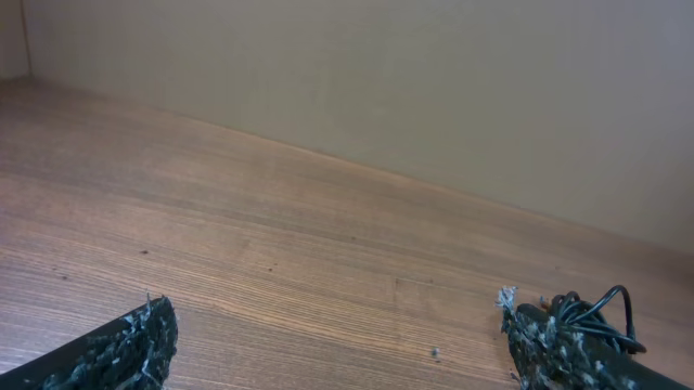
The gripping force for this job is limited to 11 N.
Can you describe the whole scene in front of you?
I see a brown wood-grain surface with a few small dark specks on it, and a plain pale wall behind it. A dark bundled cable lies at the right, next to one of my gripper's fingers. Both fingers look dark and wrapped in a rough, shiny material.
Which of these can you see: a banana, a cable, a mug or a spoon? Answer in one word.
Cable
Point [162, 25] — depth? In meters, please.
0.544m
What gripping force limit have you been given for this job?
11 N
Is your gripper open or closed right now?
It's open.
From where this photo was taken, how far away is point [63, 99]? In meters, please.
0.540m
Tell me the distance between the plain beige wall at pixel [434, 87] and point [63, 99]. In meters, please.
0.582m
